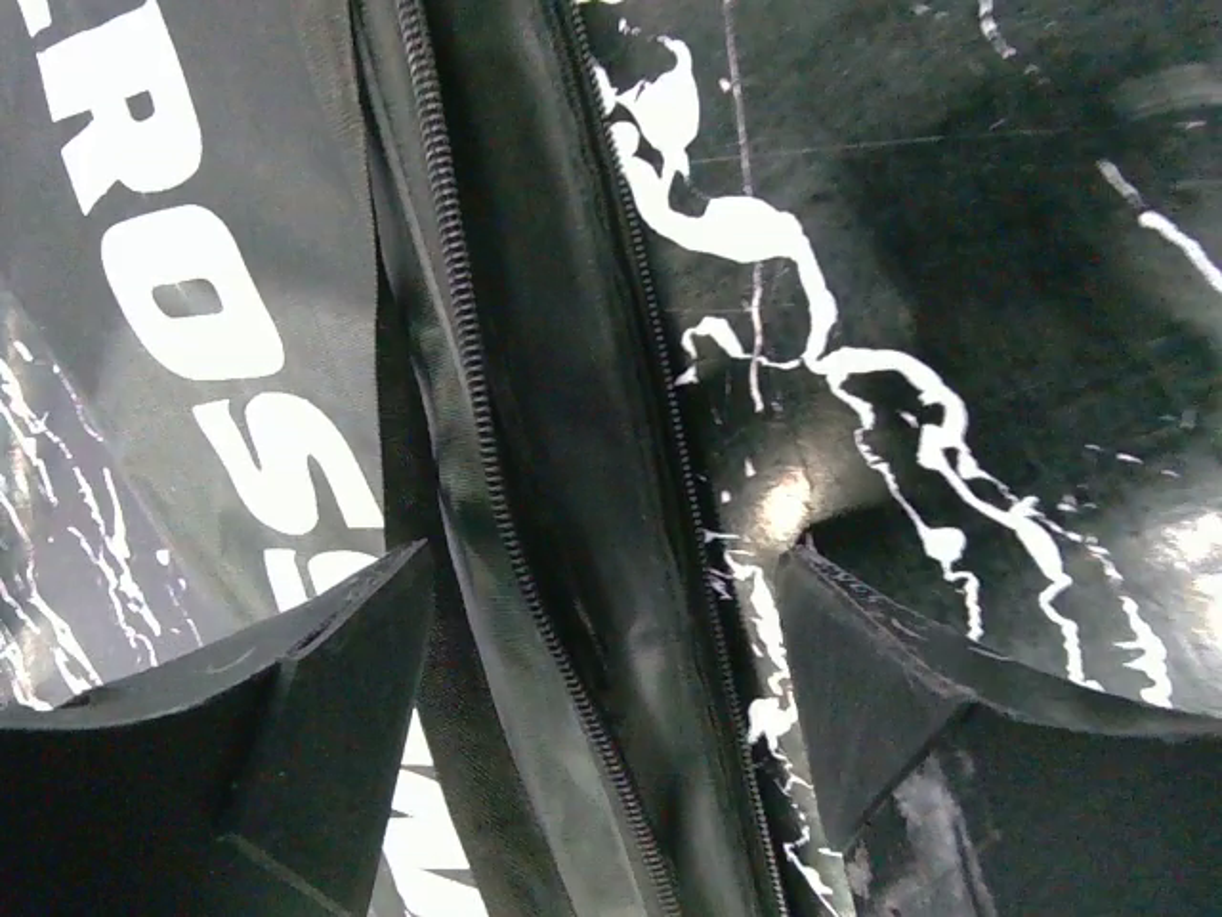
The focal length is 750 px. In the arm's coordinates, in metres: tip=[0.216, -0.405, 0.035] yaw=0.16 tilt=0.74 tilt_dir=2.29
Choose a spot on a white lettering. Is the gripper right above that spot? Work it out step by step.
White lettering: at (184, 243)
Going straight down, the gripper lands at: (637, 537)
Error right in the image ≈ -0.107 m
Error up in the image ≈ 0.062 m
Image right, in the arm's axes = (cos(yaw), sin(yaw)) = (cos(0.16), sin(0.16)) = (0.987, 0.159)
Image up, in the arm's axes = (-sin(yaw), cos(yaw)) = (-0.159, 0.987)
Move = error right × image right + error up × image up = -0.107 × (0.987, 0.159) + 0.062 × (-0.159, 0.987) = (-0.115, 0.044) m
Target = tip + move = (0.216, -0.405) + (-0.115, 0.044) = (0.101, -0.361) m
Distance to move = √((-0.115)² + 0.044²) = 0.123 m
Lined up (within 0.02 m)? 0.123 ≥ 0.02, so no
